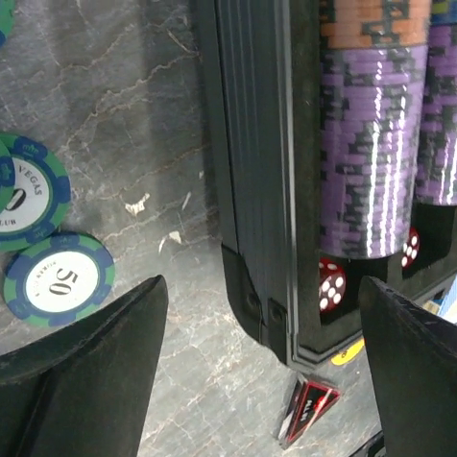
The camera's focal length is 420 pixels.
- For the red die at (412, 258), what's the left/right correction for the gripper in millimeters?
- To line the gripper up with the red die at (412, 258), it needs to move 74 mm right.
- How far should the end effector advance along its axis to be level with the red die at (412, 258) in millimeters?
- To be level with the red die at (412, 258), the gripper must still advance 39 mm.
